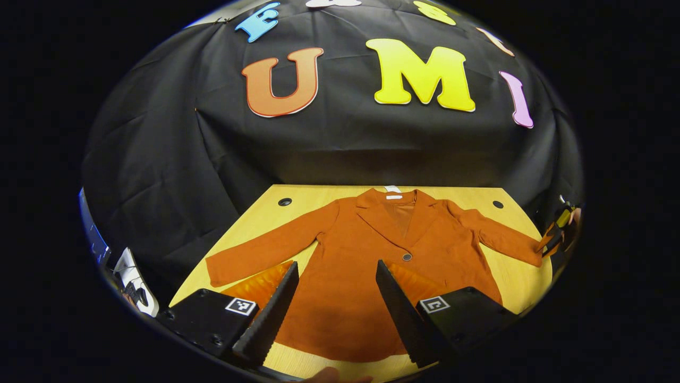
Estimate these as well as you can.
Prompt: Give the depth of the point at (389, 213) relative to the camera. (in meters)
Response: 0.493 m

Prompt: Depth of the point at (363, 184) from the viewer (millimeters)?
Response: 663 mm

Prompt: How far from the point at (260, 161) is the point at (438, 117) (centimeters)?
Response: 69.8 cm

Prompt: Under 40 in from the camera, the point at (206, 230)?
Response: Yes

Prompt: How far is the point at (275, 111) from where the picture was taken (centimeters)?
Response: 49.4 cm

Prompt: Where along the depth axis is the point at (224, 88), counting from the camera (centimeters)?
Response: 44.3 cm

